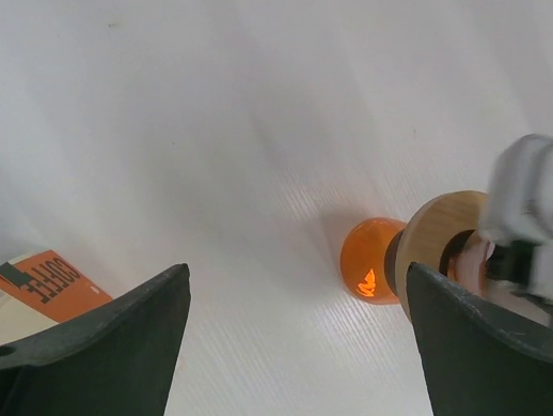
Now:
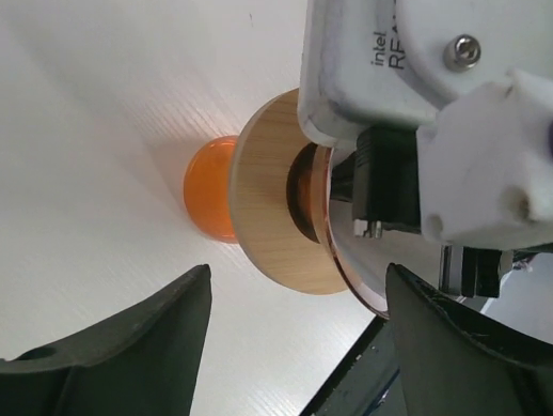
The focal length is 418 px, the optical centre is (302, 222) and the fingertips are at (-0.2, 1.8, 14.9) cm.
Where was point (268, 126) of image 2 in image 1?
[435, 214]
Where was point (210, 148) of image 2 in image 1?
[368, 224]
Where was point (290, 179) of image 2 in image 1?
[444, 253]
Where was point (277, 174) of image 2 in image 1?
[436, 248]
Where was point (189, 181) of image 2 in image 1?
[347, 247]
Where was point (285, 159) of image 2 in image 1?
[443, 239]
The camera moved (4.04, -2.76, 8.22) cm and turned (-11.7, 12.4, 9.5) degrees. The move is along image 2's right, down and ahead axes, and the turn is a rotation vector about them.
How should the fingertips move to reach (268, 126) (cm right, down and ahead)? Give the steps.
Match in image 1: (435, 214)
Lens distortion: small
With the camera's turn undone = (435, 214) rotated by (11.7, -12.4, -9.5) degrees = (333, 115)
Parallax in x = 333 − 268 = 65 px
Pixels from centre = 333 − 302 = 31 px
Depth = (focal length × move right − pixels from centre × move ahead) ÷ parallax = (418 × 4.04 − 31 × 8.22) ÷ 65 = (1688.72 − 254.82) ÷ 65 = 1433.9 ÷ 65 = 22.1 cm
Right of the camera = (x − centre x) × depth ÷ focal length = (268 − 302) × 22.1 ÷ 418 = -1.8 cm
Down from the camera = (y − centre y) × depth ÷ focal length = (126 − 222) × 22.1 ÷ 418 = -5.1 cm
From the fingertips = (right, down, depth) − fingertips = (-1.8, -5.1, 22.1) − (-0.2, 1.8, 14.9) = (-1.6, -6.9, 7.2) cm
Would the fingertips close on that exact spot? no
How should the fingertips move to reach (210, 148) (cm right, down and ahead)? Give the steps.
Match in image 1: (368, 224)
Lens distortion: small
With the camera's turn undone = (368, 224) rotated by (11.7, -12.4, -9.5) degrees = (270, 134)
Parallax in x = 270 − 210 = 60 px
Pixels from centre = 270 − 302 = -32 px
Depth = (focal length × move right − pixels from centre × move ahead) ÷ parallax = (418 × 4.04 − (-32) × 8.22) ÷ 60 = (1688.72 − (-263.04)) ÷ 60 = 1951.76 ÷ 60 = 32.5 cm
Right of the camera = (x − centre x) × depth ÷ focal length = (210 − 302) × 32.5 ÷ 418 = -7.2 cm
Down from the camera = (y − centre y) × depth ÷ focal length = (148 − 222) × 32.5 ÷ 418 = -5.8 cm
From the fingertips = (right, down, depth) − fingertips = (-7.2, -5.8, 32.5) − (-0.2, 1.8, 14.9) = (-7.0, -7.6, 17.6) cm
Would the fingertips close on that exact spot? no
